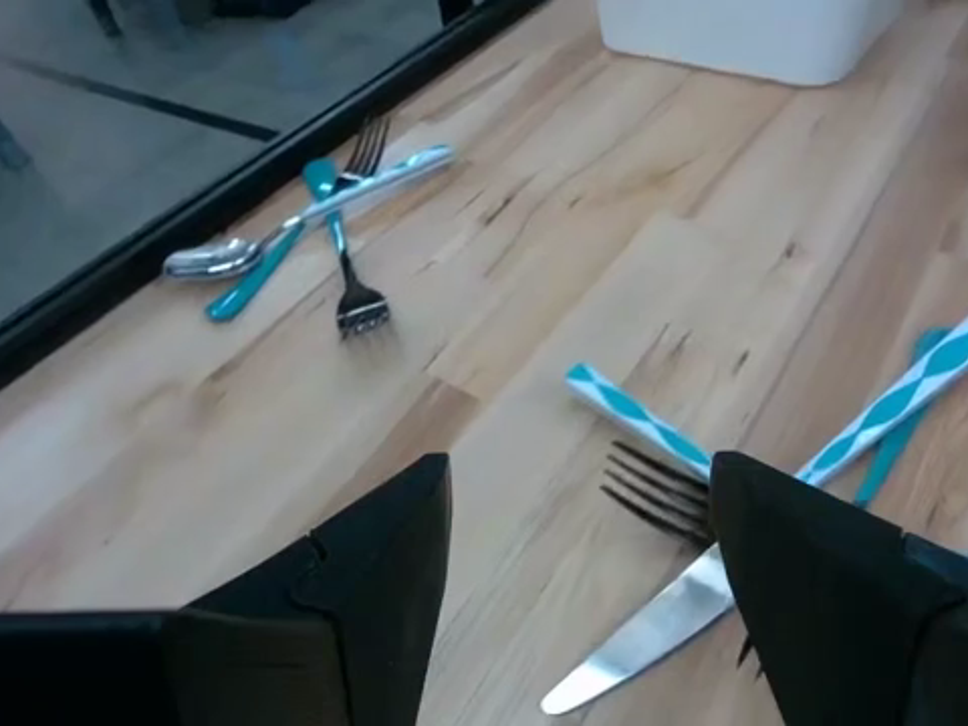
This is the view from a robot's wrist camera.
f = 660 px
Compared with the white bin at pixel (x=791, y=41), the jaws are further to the left in the image.
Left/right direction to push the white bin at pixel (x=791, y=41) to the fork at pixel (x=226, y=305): left.
